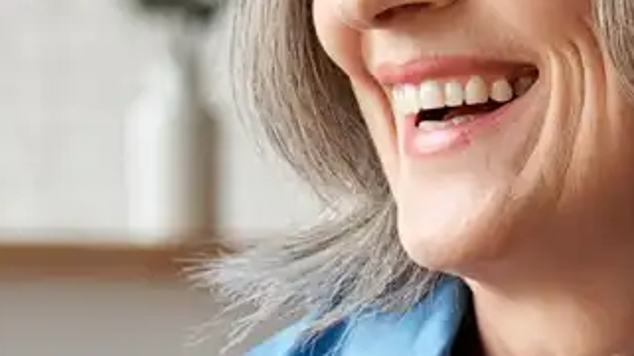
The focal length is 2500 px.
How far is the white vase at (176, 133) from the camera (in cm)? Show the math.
Edges: (171, 24), (171, 244)
True size ≈ 29.6 cm
Size in pixels = 244 - 24 = 220 px
Distance from the camera = focal length * true size / size in pixels = 2500 * 29.6 / 220 = 336.4 cm
